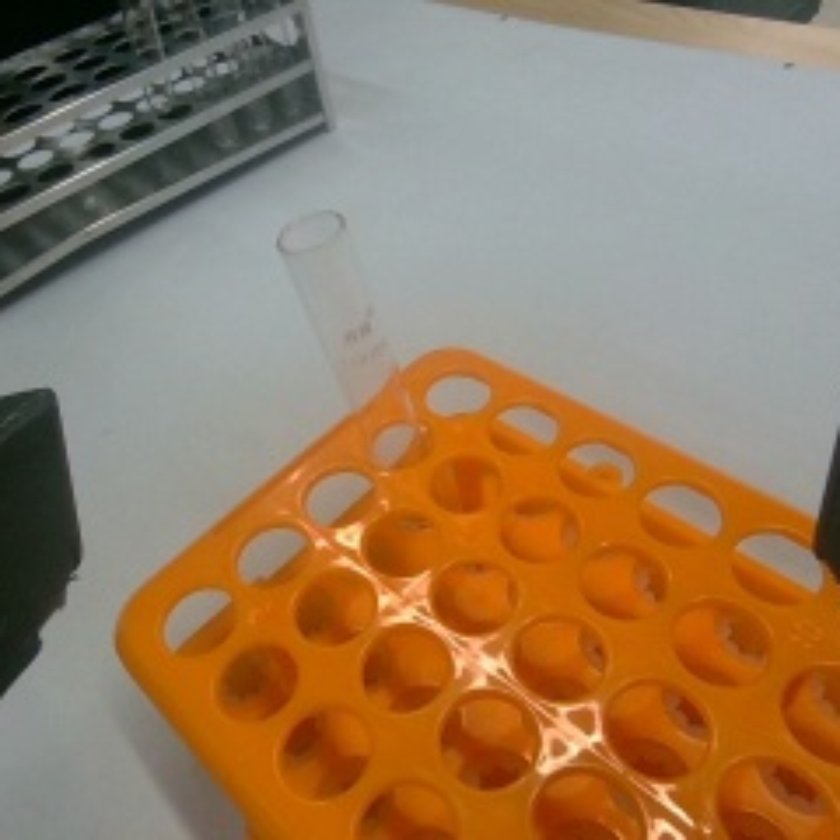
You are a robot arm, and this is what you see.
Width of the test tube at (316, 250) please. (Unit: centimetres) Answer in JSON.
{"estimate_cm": 1.2}
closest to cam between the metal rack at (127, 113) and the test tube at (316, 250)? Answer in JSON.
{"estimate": "test tube"}
